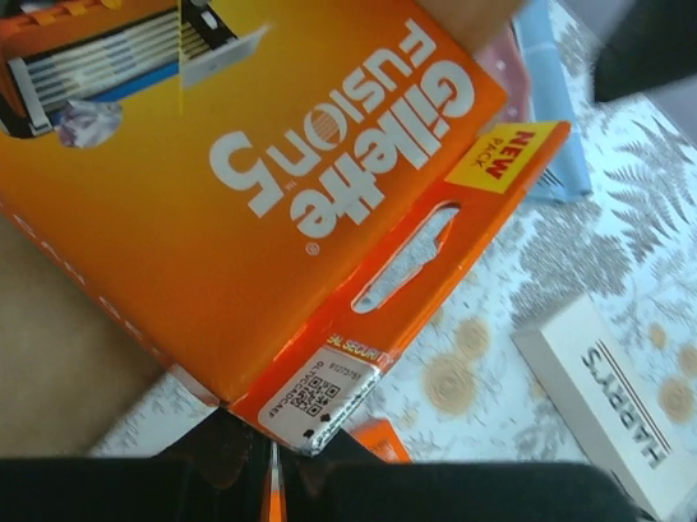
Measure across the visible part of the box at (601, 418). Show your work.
True span ≈ 6.0 cm
Edge pixels: (576, 436), (645, 390)
Span in pixels = √((645 − 576)² + (436 − 390)²) = 83 px
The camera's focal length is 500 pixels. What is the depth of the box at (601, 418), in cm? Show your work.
Distance from the camera = focal length × true span ÷ span in pixels = 500 × 6.0 ÷ 83 = 36.1 cm
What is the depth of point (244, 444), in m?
0.084
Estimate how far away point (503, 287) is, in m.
0.397
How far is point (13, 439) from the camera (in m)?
0.103
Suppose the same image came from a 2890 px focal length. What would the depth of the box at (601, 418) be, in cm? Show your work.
Distance from the camera = focal length × true span ÷ span in pixels = 2890 × 6.0 ÷ 83 = 208.9 cm
